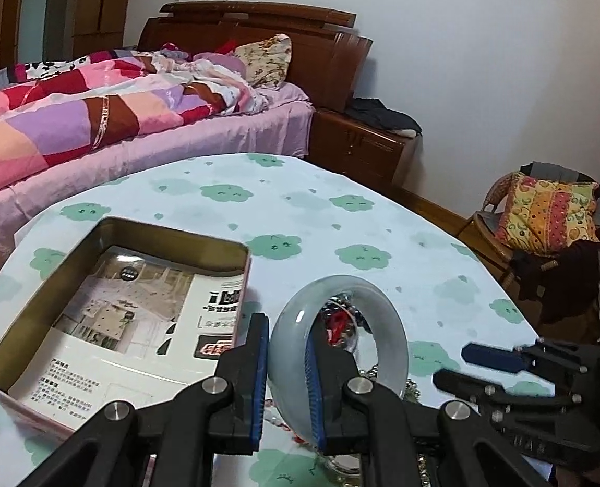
How far away does the spot at column 207, row 371 sit from the point where this was shot?
Answer: about 21.5cm
What's the z-distance of the spot at column 488, row 64 from the camera?
Answer: about 138.6cm
What's the z-distance of the spot at column 217, row 93 from the camera?
Answer: about 124.9cm
Checking: how far is the spot at column 328, row 111 from the spot at column 159, row 428?
Answer: about 181.8cm
